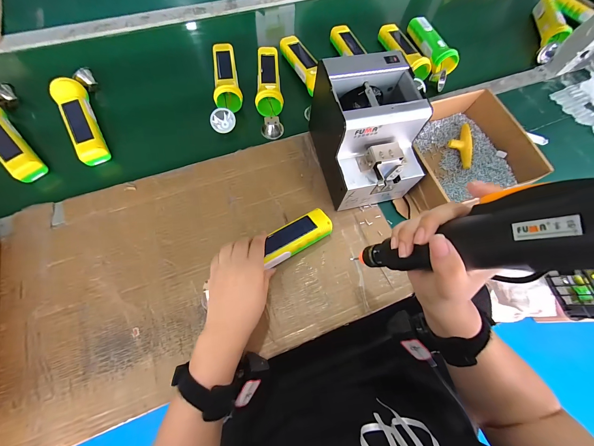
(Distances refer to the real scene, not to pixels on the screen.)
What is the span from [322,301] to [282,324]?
0.221ft

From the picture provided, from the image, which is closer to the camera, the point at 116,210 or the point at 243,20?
the point at 116,210

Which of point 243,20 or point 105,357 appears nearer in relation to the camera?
point 105,357

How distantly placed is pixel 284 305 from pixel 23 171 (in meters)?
0.465

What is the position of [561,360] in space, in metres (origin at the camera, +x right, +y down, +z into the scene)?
(1.301, 0.672, 1.246)

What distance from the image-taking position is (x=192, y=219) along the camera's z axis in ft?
1.357

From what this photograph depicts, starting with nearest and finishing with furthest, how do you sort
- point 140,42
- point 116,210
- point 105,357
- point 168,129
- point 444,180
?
1. point 105,357
2. point 116,210
3. point 444,180
4. point 140,42
5. point 168,129

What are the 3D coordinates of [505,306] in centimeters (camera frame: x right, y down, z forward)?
(81.2, 32.3, 98.7)

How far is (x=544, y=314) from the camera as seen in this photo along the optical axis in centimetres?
95.0

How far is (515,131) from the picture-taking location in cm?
43.4

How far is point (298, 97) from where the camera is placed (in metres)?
0.572

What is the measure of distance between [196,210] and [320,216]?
0.204 m

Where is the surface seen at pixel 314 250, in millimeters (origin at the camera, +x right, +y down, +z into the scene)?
(28, 44, 404)

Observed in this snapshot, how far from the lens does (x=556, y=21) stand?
0.598 m

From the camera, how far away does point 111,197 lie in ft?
1.365

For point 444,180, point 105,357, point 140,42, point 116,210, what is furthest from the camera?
point 140,42

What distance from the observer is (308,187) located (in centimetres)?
44.5

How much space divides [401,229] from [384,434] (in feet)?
0.611

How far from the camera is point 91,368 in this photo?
1.086 feet

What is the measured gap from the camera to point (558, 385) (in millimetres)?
1302

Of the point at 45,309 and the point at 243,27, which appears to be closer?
the point at 45,309

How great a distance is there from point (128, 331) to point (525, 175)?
0.672 m

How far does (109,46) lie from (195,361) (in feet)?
2.627
